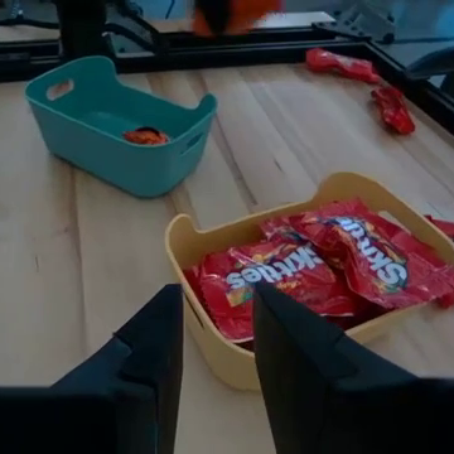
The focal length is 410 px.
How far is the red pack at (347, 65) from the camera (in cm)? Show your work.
Actual size ~ 8.6 cm
Edge pixels: (306, 57), (375, 72)
Apparent size = sqrt((375 - 306)**2 + (72 - 57)**2) = 71 px
Depth = focal length * actual size / apparent size = 410 * 8.6 / 71 = 49.7 cm
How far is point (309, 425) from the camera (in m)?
0.068
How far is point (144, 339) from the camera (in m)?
0.073
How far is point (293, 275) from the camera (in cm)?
21.1
